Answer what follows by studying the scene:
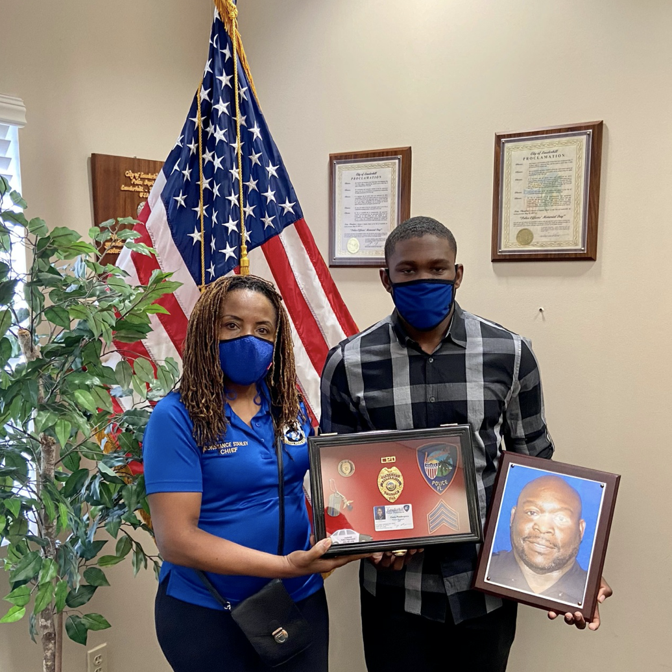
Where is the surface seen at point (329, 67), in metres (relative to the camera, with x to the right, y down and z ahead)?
(-0.02, -0.98, 2.13)

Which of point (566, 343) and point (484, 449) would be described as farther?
point (566, 343)

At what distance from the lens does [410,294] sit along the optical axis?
130 centimetres

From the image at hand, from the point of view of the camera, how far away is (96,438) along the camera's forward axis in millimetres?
1600

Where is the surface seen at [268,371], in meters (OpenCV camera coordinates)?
(-0.15, 0.08, 1.31)

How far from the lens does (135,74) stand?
200 cm

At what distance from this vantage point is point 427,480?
3.91ft

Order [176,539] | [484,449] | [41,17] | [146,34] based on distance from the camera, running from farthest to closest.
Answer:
[146,34] > [41,17] > [484,449] > [176,539]

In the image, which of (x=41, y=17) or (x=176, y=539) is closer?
(x=176, y=539)

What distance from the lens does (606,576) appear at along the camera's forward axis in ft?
6.03

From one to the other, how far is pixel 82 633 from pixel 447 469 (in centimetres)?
94

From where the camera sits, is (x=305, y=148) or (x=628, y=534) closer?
(x=628, y=534)

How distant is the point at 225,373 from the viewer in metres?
1.21

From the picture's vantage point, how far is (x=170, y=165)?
1767 millimetres

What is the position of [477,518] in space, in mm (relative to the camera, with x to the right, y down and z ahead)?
(285, 367, 1179)

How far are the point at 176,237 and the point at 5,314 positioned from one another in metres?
0.64

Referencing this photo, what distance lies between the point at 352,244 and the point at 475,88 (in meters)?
0.66

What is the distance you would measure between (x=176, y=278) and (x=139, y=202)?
0.43 m

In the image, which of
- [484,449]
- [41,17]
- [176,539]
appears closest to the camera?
[176,539]

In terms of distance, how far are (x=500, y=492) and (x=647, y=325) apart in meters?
0.83

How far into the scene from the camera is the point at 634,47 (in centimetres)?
170

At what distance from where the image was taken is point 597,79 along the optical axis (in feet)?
5.72

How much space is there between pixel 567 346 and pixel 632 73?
32.2 inches
